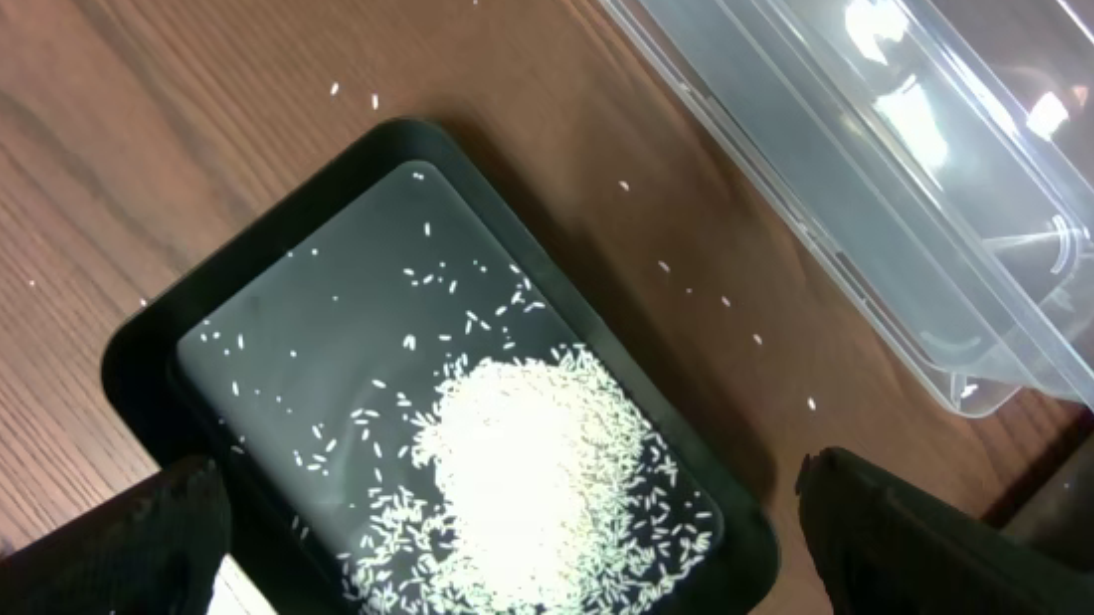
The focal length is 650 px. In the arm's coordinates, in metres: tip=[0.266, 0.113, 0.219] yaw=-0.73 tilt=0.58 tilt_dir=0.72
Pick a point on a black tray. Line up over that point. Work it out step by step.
Black tray: pixel (162, 399)
Going straight down, the gripper lands at: (470, 378)
Error right in the picture ≈ -0.146 m
Error up in the picture ≈ -0.010 m
Picture right, in the arm's axes = (cos(yaw), sin(yaw)) = (cos(-0.73), sin(-0.73)) = (0.745, -0.667)
Picture up, in the arm's axes = (-sin(yaw), cos(yaw)) = (0.667, 0.745)
Move = error right × picture right + error up × picture up = -0.146 × (0.745, -0.667) + (-0.010) × (0.667, 0.745) = (-0.115, 0.090) m
Goal = tip + move = (0.266, 0.113) + (-0.115, 0.090) = (0.151, 0.203) m
Distance to move = √((-0.115)² + 0.090²) = 0.146 m
Lined up to begin with (within 0.02 m)? 0.146 ≥ 0.02, so no
